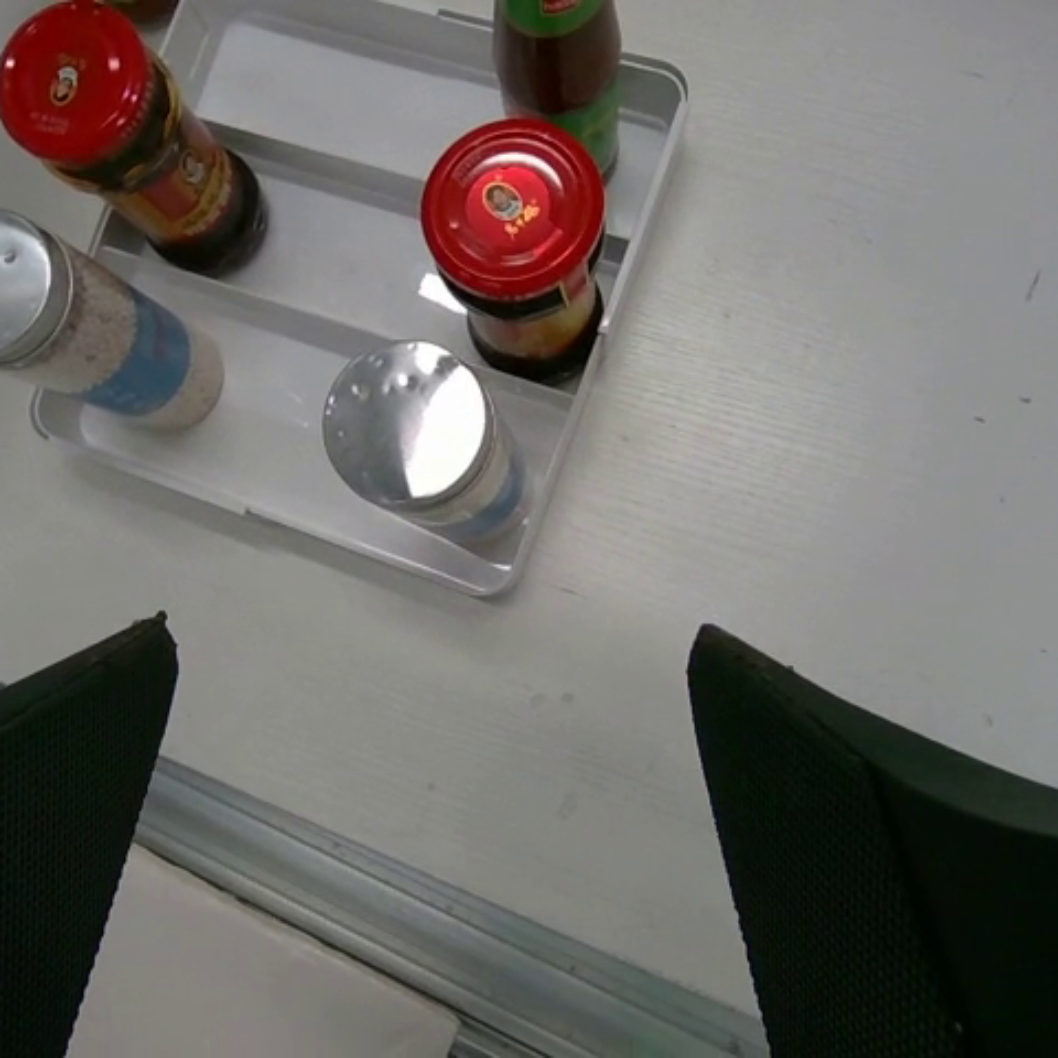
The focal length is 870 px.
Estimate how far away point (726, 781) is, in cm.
12.8
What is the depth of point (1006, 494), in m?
0.399
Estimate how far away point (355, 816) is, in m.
0.437
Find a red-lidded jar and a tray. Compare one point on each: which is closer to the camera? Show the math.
Red-lidded jar: at (516, 197), depth ≈ 30.5 cm
Tray: at (340, 98), depth ≈ 46.8 cm
Compare the depths: 30.5 < 46.8
Closer: red-lidded jar
